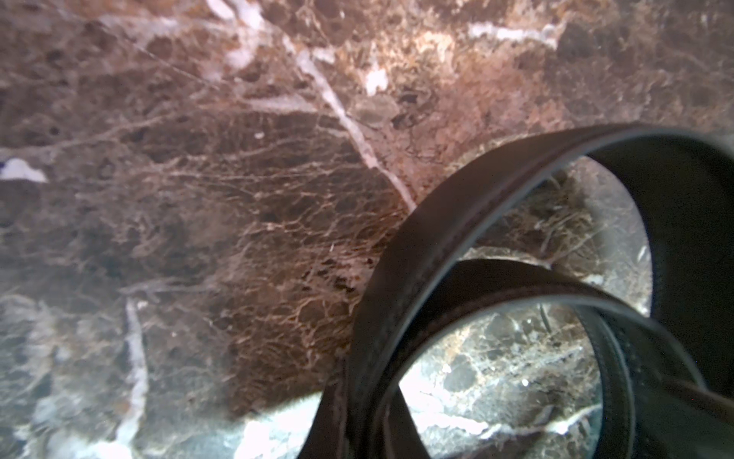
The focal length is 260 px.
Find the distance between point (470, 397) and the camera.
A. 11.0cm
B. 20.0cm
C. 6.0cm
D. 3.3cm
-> A
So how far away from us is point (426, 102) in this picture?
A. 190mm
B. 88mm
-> B
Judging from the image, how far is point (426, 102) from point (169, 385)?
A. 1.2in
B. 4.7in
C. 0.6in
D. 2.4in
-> B
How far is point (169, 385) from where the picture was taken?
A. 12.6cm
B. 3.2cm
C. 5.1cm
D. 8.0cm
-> D
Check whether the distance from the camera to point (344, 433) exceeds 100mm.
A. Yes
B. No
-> B
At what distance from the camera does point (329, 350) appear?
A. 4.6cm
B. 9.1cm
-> B
